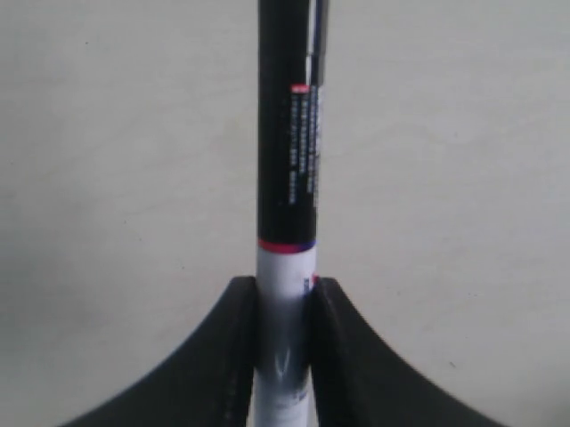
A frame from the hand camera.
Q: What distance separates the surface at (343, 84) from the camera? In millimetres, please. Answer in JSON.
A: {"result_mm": 173}
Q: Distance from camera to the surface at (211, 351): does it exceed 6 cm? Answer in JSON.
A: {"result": true}
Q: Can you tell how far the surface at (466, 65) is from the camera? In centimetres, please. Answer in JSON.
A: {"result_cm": 17.2}
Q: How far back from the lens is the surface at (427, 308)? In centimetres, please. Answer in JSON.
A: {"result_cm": 18.6}
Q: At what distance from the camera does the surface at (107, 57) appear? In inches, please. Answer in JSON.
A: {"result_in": 6.7}
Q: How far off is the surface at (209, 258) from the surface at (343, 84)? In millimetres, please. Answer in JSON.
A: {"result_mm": 89}
